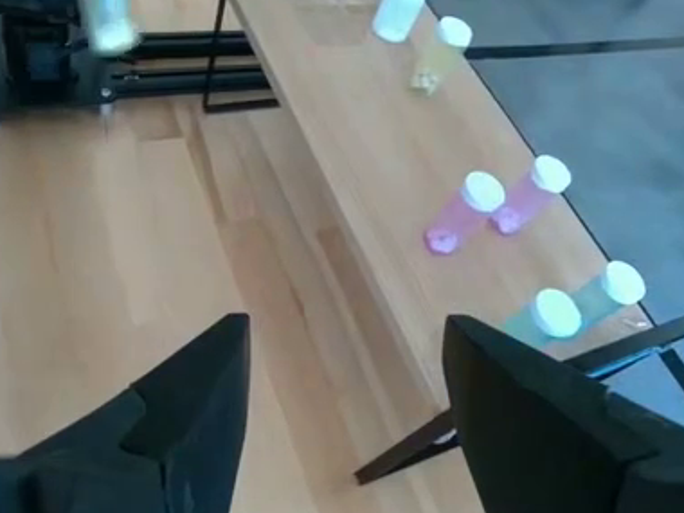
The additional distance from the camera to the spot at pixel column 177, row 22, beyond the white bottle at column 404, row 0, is 164 millimeters.
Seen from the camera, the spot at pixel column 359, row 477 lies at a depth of 455 millimeters.
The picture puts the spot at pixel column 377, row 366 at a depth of 514 millimeters.
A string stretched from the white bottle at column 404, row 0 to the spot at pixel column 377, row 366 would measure 313 millimeters.
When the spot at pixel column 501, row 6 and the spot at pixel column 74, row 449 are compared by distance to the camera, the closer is the spot at pixel column 74, row 449.
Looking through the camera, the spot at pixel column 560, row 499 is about 72 millimeters away.
